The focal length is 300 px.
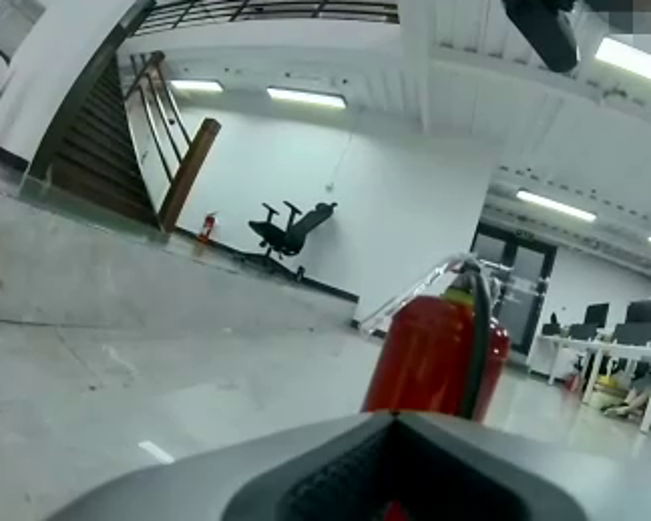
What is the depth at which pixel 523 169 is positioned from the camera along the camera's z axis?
354.0cm

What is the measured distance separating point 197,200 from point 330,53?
2.82 metres

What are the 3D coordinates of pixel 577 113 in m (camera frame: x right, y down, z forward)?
(2.421, -1.511, 2.164)

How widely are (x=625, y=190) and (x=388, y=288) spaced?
11.301 ft

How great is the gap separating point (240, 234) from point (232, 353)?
3.10 m

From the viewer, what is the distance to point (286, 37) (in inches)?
116.36

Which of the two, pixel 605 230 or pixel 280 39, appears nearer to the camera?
pixel 280 39

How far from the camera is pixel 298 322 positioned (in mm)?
2119

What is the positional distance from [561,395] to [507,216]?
3.19 meters

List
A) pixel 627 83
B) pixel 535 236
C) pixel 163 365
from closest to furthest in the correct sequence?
pixel 163 365 → pixel 627 83 → pixel 535 236

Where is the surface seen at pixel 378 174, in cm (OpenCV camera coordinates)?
(63.2, -107.4, 362.0)

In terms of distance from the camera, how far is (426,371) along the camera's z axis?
240mm

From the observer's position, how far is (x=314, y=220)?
3.42 meters

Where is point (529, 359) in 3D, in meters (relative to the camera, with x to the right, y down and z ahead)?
(3.579, 1.816, 4.470)

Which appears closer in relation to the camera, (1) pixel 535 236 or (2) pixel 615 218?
(2) pixel 615 218

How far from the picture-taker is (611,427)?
1.51 m

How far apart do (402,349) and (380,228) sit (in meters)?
3.30

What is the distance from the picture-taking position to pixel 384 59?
8.467 ft

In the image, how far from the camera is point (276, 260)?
378.8cm

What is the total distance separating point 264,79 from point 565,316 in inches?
249.80

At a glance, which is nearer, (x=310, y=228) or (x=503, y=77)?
(x=503, y=77)

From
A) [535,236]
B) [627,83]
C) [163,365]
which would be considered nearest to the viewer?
[163,365]

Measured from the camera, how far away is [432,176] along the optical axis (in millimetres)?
3393
